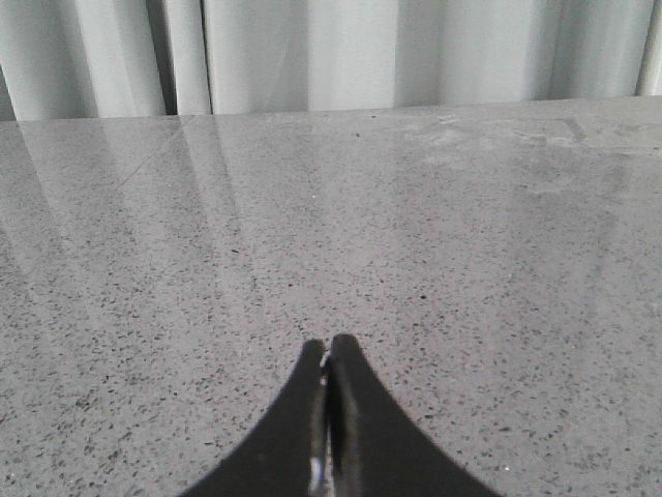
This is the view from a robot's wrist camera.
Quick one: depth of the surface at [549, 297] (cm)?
26.8cm
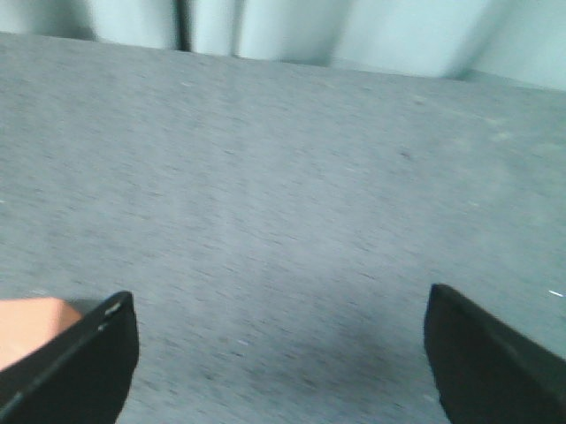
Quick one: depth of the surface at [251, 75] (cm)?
46.6cm
